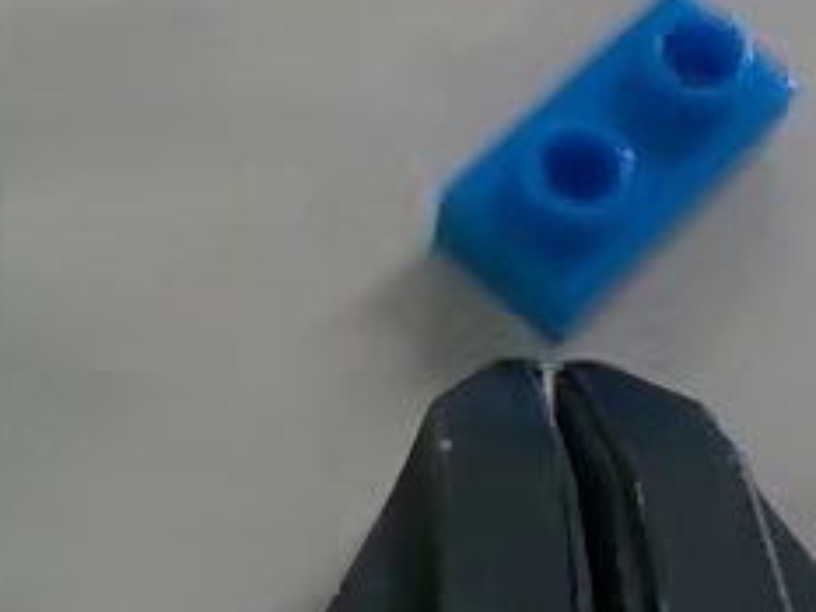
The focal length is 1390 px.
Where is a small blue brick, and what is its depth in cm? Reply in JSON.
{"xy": [579, 190], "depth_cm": 12.0}
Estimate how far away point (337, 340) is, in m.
0.116
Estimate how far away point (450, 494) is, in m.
0.074
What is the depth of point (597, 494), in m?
0.077
